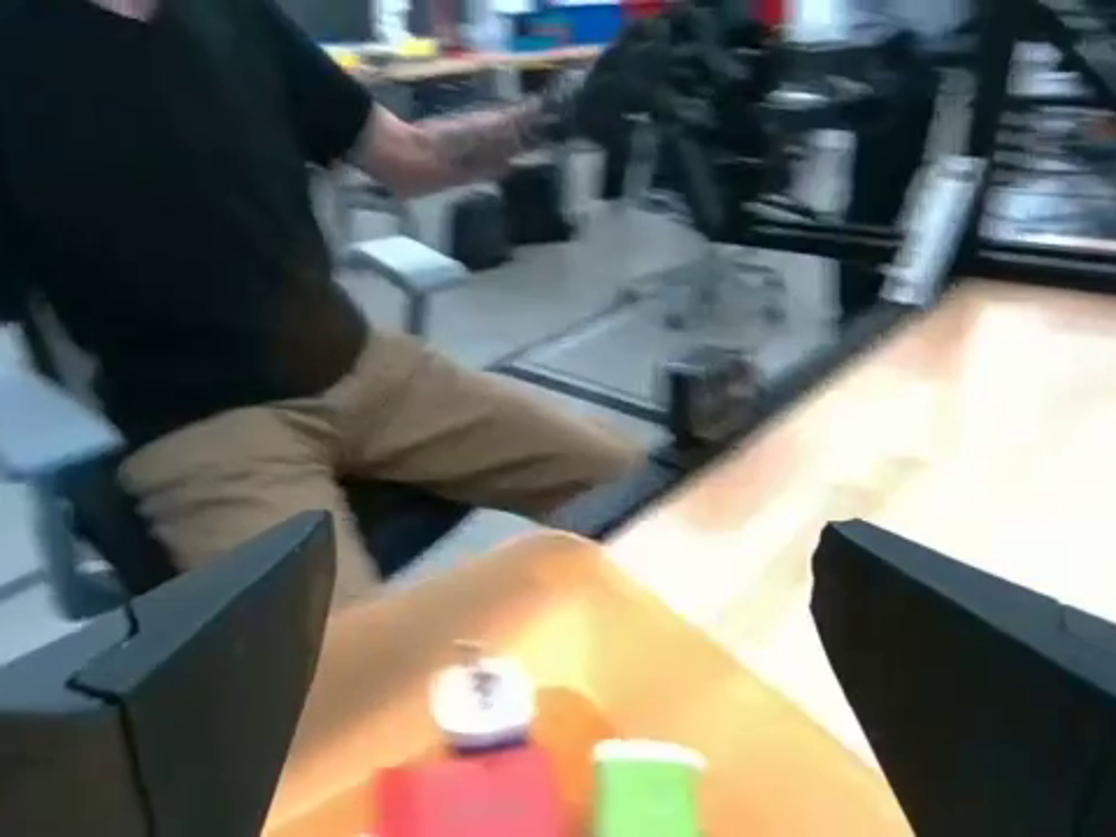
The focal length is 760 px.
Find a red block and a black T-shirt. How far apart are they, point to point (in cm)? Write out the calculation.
Red block: pixel (487, 793), depth ≈ 22.6 cm
Black T-shirt: pixel (129, 136), depth ≈ 57.3 cm
Offset in the image plane ≈ 43.0 cm
Depth offset = 57.3 - 22.6 = 34.7 cm
Total distance = √(offset in the image plane² + depth offset²) = √(43.0² + 34.7²) = 55.3 cm
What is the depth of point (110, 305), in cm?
61.0
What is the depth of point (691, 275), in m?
3.28
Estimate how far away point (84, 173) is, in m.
0.56
